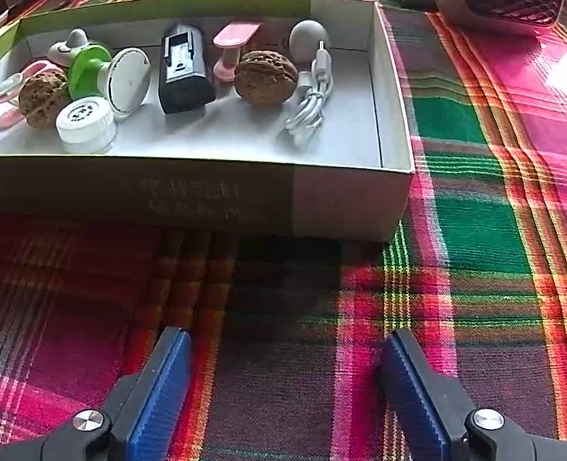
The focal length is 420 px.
### Roughly how far is the point at (517, 212) from the point at (562, 233) in the actual scene? I need it in mm.
Roughly 23 mm.

### Depth-wise, which is further back, the point at (491, 54) or the point at (147, 373)?
The point at (491, 54).

### What distance separates the point at (239, 427) from the camera? I need it in mm.
Roughly 110 mm.

### I need to know if the point at (562, 233) is closer than 240 mm to the camera.
Yes.

